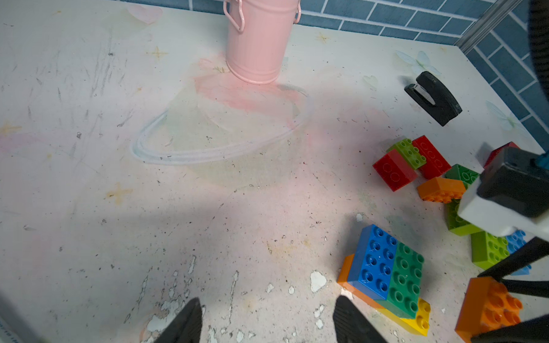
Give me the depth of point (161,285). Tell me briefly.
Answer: Measured from the camera, point (161,285) is 18.5 centimeters away.
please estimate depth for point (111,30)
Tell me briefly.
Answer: The range from the camera to point (111,30) is 31.7 centimeters.
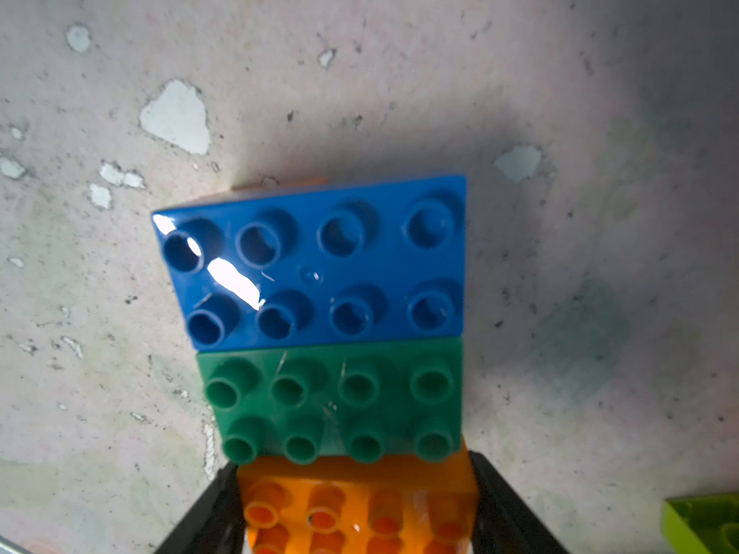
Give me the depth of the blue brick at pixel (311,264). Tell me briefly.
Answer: Measured from the camera, the blue brick at pixel (311,264) is 6.6 centimeters away.
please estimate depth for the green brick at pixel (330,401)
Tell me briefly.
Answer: The range from the camera to the green brick at pixel (330,401) is 7.5 centimeters.
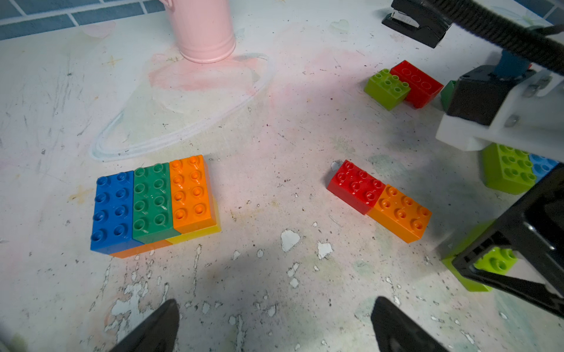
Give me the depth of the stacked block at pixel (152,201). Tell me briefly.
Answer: Measured from the camera, the stacked block at pixel (152,201) is 17.3 centimeters away.
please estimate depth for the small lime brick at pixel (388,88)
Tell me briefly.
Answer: The range from the camera to the small lime brick at pixel (388,88) is 26.0 centimeters.
